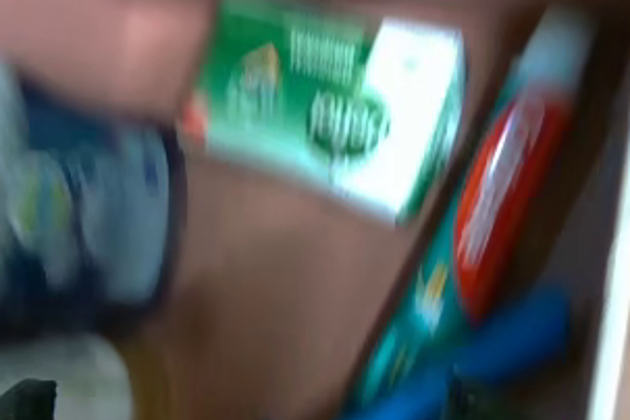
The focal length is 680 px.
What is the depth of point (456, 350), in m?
0.199
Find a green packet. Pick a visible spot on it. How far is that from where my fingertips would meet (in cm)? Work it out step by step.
Where the fingertips would meet: at (227, 413), depth ≈ 9.5 cm
Green packet: at (327, 98), depth ≈ 21.7 cm
Forward = object depth - fingertip depth = 21.7 - 9.5 = 12.2 cm
Right of the fingertips ≈ 3.1 cm
Down from the fingertips ≈ -5.8 cm
Total distance = √(forward² + right² + down²) = √(12.2² + 3.1² + (-5.8)²) = 13.9 cm
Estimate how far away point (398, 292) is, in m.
0.226
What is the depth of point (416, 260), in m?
0.223
